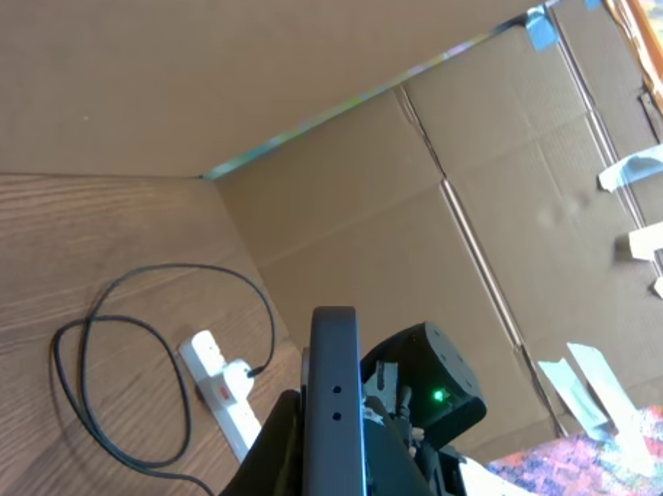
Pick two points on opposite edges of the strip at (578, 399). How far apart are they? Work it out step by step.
Actual size ~ 19.4 cm
Opposite edges: (552, 363), (606, 438)
Size in the image = sqrt((606 - 552)**2 + (438 - 363)**2) = 92 px
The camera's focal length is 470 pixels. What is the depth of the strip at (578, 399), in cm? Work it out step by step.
Distance from the camera = focal length * actual size / size in the image = 470 * 19.4 / 92 = 99.1 cm
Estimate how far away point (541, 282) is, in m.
0.94
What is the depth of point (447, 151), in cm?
93.7
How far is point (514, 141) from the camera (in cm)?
91.6
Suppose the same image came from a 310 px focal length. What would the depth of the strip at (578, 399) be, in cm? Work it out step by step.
Distance from the camera = focal length * actual size / size in the image = 310 * 19.4 / 92 = 65.4 cm
